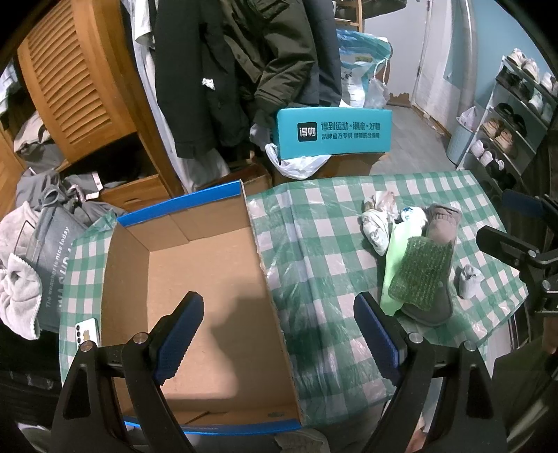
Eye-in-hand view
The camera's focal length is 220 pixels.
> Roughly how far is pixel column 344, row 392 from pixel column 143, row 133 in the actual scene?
Straight line: 84.3 cm.
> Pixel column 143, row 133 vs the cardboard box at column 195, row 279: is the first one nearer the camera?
no
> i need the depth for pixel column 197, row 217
It's about 32.7 cm away.
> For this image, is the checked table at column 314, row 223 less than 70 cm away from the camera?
yes
